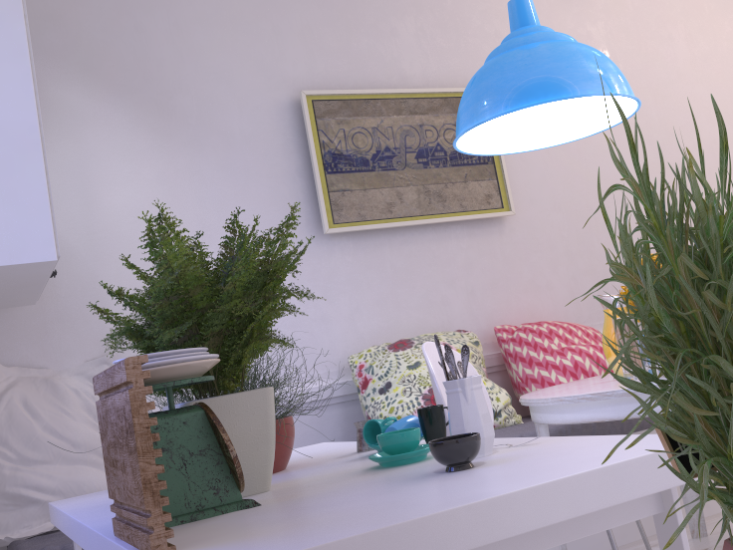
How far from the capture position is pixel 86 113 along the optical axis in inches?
137

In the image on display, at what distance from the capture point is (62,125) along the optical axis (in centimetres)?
343

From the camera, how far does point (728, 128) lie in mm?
4905

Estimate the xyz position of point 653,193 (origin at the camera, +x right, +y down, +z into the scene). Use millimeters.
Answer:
(129, -36, 390)

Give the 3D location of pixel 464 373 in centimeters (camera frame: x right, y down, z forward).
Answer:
(16, 16, 143)

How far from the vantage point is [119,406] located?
1.14 m

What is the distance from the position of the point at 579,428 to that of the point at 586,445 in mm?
1946

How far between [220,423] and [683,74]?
424cm

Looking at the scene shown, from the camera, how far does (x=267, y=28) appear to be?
385 cm

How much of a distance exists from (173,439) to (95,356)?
2.11 meters

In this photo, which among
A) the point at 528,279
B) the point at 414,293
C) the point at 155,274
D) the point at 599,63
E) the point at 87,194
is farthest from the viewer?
the point at 528,279

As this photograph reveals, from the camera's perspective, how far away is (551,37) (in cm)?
252

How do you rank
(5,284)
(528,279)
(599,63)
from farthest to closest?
(528,279)
(5,284)
(599,63)

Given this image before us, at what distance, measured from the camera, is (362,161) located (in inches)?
151

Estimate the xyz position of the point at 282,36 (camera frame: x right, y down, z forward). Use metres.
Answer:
(-0.37, -1.04, 3.87)

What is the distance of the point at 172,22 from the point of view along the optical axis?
3.68m

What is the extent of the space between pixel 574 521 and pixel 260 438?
0.58 metres

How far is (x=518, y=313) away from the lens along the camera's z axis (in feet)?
13.5

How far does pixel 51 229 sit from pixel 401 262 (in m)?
1.79

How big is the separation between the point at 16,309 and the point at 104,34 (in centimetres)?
114

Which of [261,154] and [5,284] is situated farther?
[261,154]

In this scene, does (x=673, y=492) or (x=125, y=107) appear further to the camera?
(x=125, y=107)

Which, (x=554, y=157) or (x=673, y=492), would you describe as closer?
(x=673, y=492)
